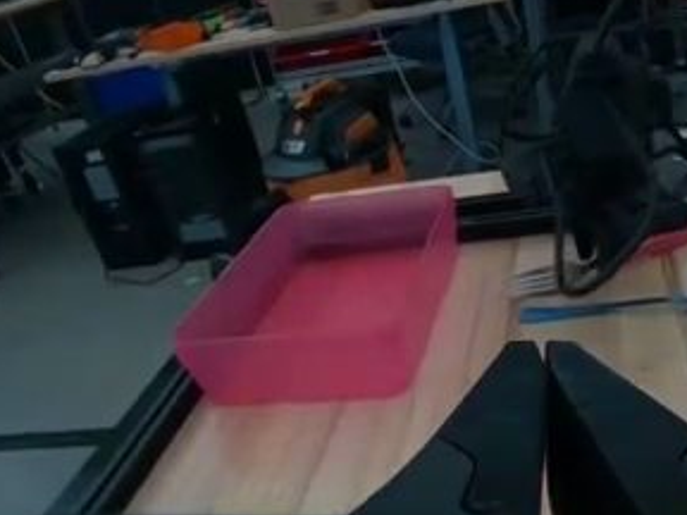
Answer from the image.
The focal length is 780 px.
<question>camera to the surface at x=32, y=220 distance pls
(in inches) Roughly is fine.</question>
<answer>162 inches.</answer>
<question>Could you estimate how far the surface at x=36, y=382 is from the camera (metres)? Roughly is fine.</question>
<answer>2.65 metres.</answer>
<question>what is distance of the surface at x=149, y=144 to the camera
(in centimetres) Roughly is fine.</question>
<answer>300 centimetres.</answer>
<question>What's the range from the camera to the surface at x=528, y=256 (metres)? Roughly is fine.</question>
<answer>0.71 metres.</answer>
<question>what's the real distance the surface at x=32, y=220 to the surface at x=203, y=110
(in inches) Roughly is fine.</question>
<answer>59 inches.</answer>
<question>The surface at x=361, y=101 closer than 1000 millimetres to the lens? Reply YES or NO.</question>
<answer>NO.</answer>
